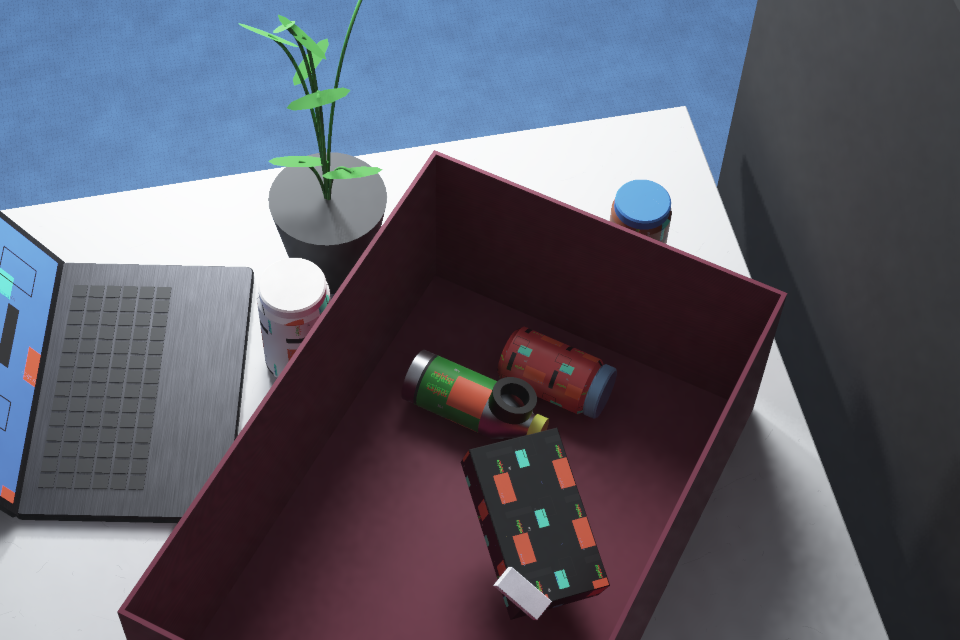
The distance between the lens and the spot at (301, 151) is 295 centimetres.
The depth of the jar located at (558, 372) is 186 centimetres.
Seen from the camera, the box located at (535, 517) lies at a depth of 170 centimetres.
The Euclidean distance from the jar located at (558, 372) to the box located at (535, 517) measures 21 centimetres.
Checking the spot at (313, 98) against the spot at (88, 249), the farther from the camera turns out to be the spot at (88, 249).
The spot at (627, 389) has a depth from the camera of 192 centimetres.
